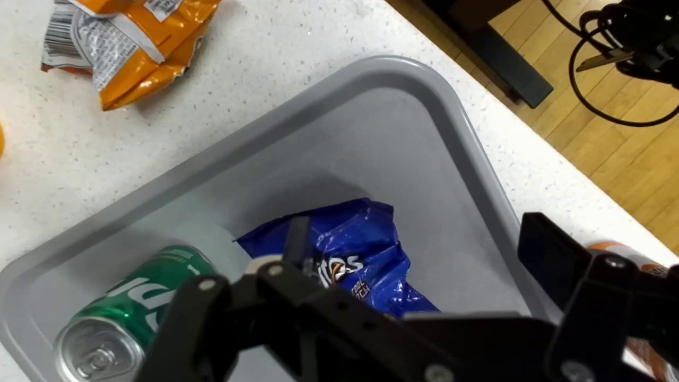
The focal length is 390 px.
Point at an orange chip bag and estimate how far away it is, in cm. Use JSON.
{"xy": [121, 40], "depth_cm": 23.6}
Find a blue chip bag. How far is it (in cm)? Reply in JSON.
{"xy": [359, 255], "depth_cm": 27.2}
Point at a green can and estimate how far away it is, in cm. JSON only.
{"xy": [104, 338], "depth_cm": 21.3}
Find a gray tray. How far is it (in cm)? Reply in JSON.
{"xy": [371, 137], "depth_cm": 28.8}
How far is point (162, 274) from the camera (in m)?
0.263
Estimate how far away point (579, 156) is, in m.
1.210
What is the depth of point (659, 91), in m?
1.146
